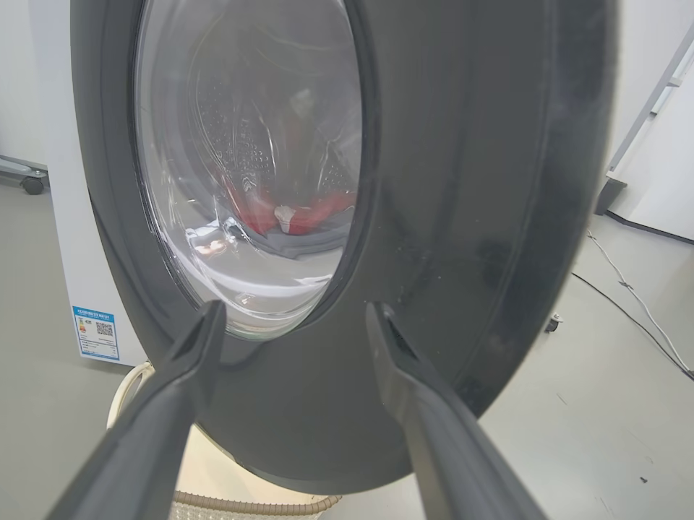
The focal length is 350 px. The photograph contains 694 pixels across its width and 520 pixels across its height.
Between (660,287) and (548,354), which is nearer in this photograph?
(548,354)

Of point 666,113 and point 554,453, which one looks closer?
point 554,453

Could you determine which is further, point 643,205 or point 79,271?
point 643,205

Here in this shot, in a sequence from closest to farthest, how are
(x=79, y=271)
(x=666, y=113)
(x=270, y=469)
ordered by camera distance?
(x=270, y=469)
(x=79, y=271)
(x=666, y=113)

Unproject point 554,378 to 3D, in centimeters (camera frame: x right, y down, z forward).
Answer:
(54.5, 31.5, 97.8)

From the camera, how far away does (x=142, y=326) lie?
1.165 ft

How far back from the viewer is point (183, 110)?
15.47 inches

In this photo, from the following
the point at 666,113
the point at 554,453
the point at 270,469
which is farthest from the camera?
the point at 666,113

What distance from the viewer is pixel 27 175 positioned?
978 mm

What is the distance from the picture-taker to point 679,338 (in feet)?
4.747

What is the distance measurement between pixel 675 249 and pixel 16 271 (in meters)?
4.027

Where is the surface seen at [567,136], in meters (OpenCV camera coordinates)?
(0.060, -0.034, 0.105)

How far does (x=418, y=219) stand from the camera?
0.137 m

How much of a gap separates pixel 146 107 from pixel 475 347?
1.381ft

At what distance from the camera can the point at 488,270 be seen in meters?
0.121

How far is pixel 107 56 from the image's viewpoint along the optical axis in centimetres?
32.4

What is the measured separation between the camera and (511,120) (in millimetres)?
110

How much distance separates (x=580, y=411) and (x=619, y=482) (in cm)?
18.1

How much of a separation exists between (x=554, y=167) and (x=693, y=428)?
1.292 m

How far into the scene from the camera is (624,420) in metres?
0.906

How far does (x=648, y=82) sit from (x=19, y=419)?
1.513 metres

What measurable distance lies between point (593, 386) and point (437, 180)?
3.704 ft

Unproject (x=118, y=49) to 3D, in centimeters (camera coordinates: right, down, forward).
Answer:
(-22.3, -20.9, 32.6)
